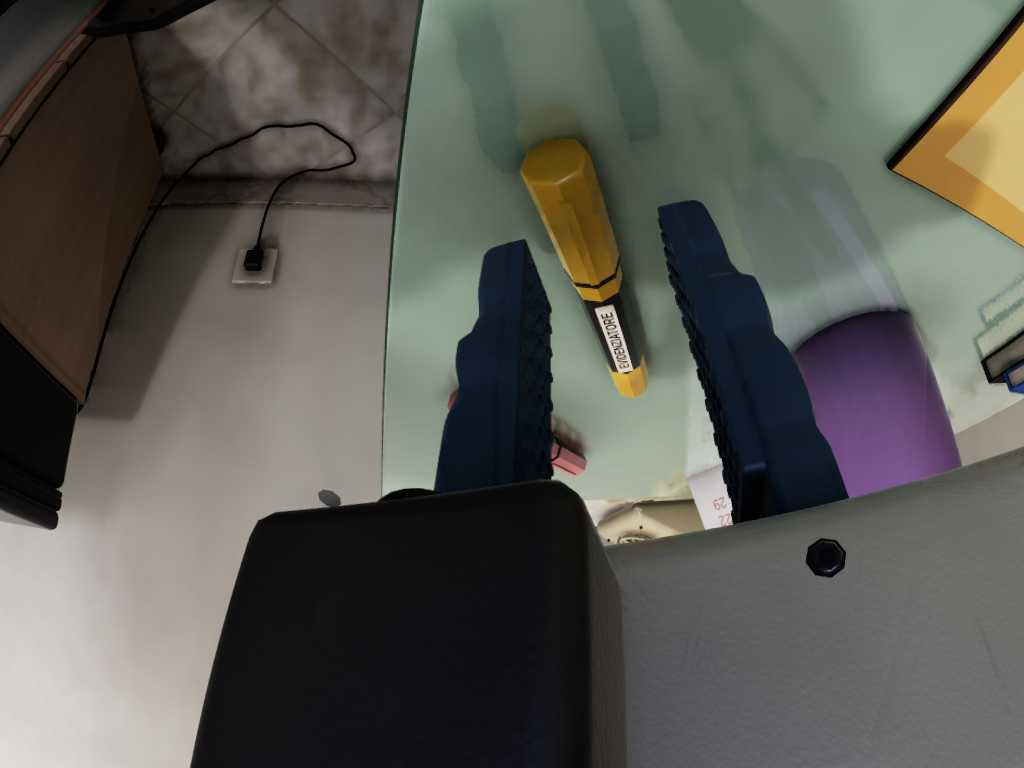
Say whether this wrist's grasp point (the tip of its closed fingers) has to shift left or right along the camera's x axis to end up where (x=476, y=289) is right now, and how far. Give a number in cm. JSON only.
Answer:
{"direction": "left", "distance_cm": 2.0}

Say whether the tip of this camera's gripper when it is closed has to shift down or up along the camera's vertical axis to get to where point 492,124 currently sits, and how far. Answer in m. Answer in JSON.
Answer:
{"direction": "up", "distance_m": 0.033}

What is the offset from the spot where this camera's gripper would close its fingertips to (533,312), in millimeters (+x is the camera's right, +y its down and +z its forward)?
(-3, 13, -19)

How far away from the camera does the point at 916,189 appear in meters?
0.132

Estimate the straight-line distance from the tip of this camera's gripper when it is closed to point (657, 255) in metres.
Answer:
0.054

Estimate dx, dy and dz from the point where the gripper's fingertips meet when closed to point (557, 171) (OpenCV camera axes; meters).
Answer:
(0.003, -0.020, -0.018)

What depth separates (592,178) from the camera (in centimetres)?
12.1

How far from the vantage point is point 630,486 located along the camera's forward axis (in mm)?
476

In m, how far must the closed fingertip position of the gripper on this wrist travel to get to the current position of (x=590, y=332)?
0.081

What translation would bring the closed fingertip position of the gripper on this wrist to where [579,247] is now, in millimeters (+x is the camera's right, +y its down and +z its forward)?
(10, -7, 0)

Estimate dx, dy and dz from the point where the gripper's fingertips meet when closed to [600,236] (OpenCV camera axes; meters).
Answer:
(0.016, -0.010, 0.001)

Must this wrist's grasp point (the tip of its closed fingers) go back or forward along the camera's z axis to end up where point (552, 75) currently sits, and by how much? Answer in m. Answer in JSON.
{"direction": "back", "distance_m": 0.030}

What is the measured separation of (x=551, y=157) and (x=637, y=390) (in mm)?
134

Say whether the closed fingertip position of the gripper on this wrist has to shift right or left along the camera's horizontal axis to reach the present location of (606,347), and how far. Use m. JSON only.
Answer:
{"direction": "right", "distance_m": 0.027}

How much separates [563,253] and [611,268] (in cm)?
1.7

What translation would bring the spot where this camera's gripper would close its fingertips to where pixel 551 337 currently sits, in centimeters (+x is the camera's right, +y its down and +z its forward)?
(0.9, 1.0, 7.9)

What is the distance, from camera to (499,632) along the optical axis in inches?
1.19

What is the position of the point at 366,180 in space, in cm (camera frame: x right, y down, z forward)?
(-32.4, -45.3, 108.6)

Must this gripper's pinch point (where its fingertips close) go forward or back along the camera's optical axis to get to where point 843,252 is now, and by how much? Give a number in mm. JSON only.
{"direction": "forward", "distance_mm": 31}

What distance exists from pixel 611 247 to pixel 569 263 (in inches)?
0.51
